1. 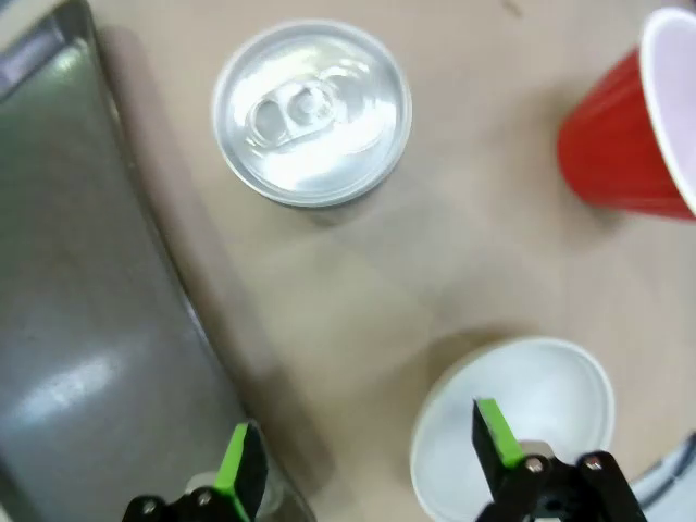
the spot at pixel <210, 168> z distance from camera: 7.7 inches
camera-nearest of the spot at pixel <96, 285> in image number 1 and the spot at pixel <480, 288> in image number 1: The spot at pixel <96, 285> in image number 1
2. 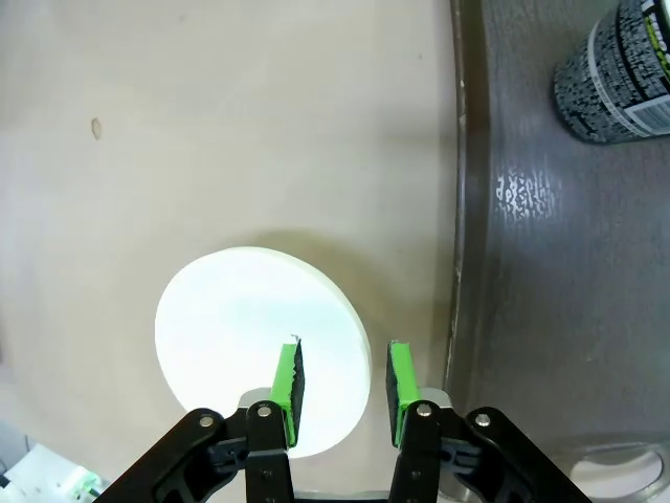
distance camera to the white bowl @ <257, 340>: 6.7 inches
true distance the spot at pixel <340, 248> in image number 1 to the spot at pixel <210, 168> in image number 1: 3.2 inches
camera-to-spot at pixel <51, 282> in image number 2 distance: 10.3 inches
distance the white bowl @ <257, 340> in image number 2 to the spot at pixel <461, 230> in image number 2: 4.4 inches
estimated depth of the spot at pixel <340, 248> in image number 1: 8.2 inches
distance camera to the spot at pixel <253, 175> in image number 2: 7.9 inches
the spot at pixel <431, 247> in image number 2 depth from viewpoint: 7.5 inches
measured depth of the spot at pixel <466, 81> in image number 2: 6.5 inches
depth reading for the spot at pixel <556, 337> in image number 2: 7.2 inches
